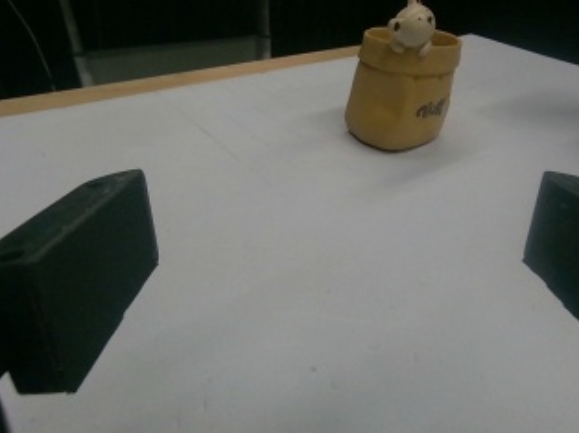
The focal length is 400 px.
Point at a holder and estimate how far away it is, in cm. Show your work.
Location: (404, 87)
Edges: (354, 78), (448, 98)
Span in the image = √((448 - 354)² + (98 - 78)²) = 96 px
Real span ≈ 7.4 cm
Distance from the camera = focal length · real span / span in the image = 400 · 7.4 / 96 = 30.8 cm
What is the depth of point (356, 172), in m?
0.285
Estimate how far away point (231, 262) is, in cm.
20.4
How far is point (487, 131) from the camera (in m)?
0.356
